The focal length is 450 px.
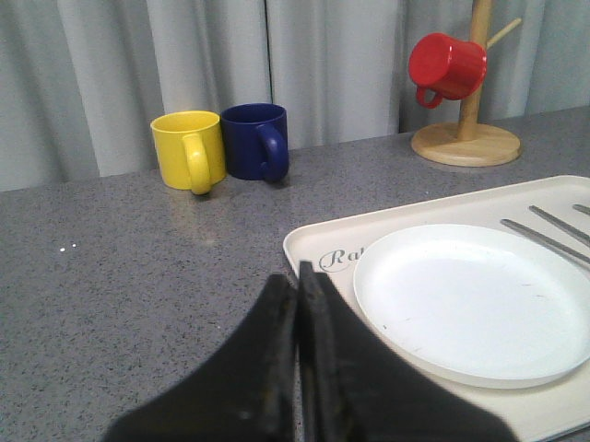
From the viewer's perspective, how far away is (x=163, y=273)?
0.432 metres

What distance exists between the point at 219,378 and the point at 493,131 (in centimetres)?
69.7

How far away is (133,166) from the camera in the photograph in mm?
649

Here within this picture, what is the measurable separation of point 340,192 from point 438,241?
15.6cm

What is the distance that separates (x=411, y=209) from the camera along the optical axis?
0.499m

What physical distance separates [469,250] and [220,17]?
1.403ft

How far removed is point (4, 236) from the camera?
1.680 ft

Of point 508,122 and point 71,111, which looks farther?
point 508,122

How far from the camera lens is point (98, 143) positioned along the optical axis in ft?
2.021

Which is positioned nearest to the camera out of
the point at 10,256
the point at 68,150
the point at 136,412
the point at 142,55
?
the point at 136,412

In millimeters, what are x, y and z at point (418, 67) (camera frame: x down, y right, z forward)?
(-165, 153, 564)

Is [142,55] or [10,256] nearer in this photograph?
[10,256]

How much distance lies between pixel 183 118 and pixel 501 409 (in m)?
0.503

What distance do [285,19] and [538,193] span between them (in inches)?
15.02

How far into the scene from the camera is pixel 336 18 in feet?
2.069

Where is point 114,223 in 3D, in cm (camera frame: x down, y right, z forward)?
(2.6, -20.9, 52.3)

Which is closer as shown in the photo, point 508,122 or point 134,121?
point 134,121

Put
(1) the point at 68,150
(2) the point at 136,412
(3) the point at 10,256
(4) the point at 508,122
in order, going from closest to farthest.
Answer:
(2) the point at 136,412
(3) the point at 10,256
(1) the point at 68,150
(4) the point at 508,122

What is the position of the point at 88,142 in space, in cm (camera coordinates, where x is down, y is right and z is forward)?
(-8.2, -29.1, 63.7)

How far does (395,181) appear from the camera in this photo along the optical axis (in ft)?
1.892

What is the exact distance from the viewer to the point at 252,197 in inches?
22.05

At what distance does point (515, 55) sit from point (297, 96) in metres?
0.358

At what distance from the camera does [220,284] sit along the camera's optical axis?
1.359ft
